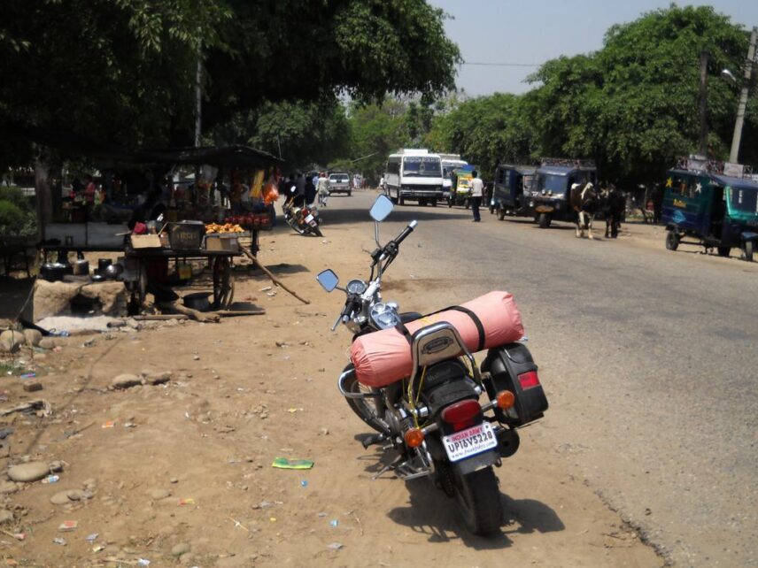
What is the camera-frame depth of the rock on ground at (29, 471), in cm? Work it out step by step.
Edge pixels: (7, 476), (50, 468)
Physical size across the view ≈ 27.0 cm
Apparent size = √((50 − 7)² + (476 − 468)²) = 44 px
Focal length ≈ 910 px
Depth = focal length × physical size ÷ apparent size = 910 × 27.0 ÷ 44 = 558.4 cm
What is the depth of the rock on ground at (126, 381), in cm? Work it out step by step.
Edge pixels: (110, 384), (142, 380)
Physical size across the view ≈ 27.7 cm
Apparent size = √((142 − 110)² + (384 − 380)²) = 32 px
Depth = focal length × physical size ÷ apparent size = 910 × 27.7 ÷ 32 = 787.7 cm
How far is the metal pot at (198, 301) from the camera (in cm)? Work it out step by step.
Edge pixels: (183, 301), (211, 302)
Physical size across the view ≈ 36.8 cm
Apparent size = √((211 − 183)² + (302 − 301)²) = 28 px
Depth = focal length × physical size ÷ apparent size = 910 × 36.8 ÷ 28 = 1196.0 cm
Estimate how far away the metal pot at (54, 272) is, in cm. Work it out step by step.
Edge pixels: (39, 272), (69, 271)
Physical size across the view ≈ 39.2 cm
Apparent size = √((69 − 39)² + (272 − 271)²) = 30 px
Depth = focal length × physical size ÷ apparent size = 910 × 39.2 ÷ 30 = 1189.1 cm
